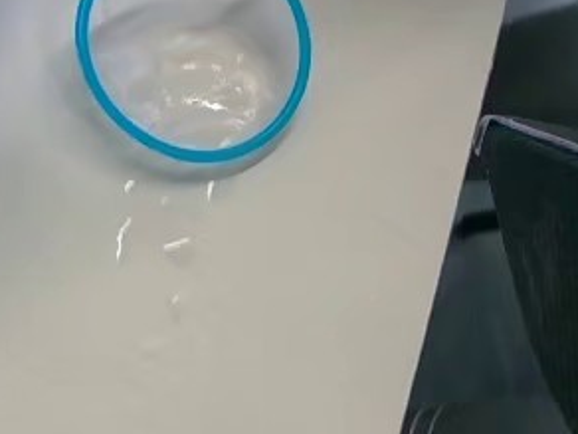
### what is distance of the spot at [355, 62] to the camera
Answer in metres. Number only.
0.272

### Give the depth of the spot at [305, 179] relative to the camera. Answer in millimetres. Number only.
249

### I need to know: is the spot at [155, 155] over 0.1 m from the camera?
yep

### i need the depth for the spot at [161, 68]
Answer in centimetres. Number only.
24.9

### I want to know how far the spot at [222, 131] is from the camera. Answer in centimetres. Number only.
24.8

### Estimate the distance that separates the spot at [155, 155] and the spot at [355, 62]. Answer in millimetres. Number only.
79

